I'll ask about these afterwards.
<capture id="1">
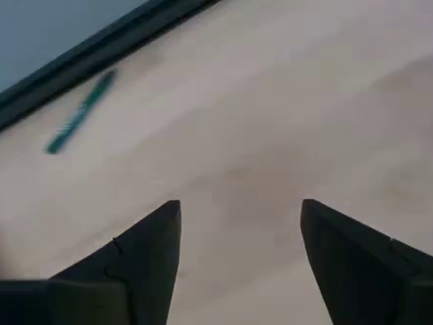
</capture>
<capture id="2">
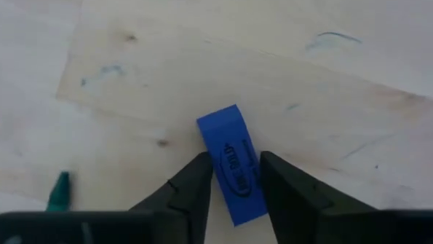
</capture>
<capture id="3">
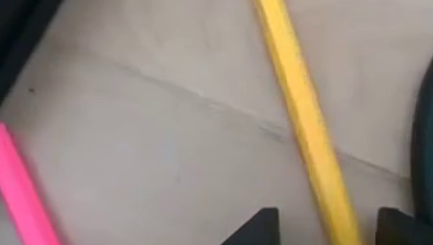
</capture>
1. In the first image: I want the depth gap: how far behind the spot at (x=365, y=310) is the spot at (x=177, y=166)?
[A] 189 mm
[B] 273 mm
A
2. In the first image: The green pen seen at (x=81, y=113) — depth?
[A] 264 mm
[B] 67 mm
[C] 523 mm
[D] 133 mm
A
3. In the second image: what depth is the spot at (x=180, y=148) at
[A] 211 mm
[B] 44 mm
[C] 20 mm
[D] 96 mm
D
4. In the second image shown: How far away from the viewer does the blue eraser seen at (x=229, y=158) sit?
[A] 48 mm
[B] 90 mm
B
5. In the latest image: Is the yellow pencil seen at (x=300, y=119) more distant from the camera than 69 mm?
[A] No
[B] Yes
B
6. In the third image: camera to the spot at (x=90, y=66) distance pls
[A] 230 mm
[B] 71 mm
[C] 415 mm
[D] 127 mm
D
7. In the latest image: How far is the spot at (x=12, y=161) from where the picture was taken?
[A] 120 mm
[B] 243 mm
A
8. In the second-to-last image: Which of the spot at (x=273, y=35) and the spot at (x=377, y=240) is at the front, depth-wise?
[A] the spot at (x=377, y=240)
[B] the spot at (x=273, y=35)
A
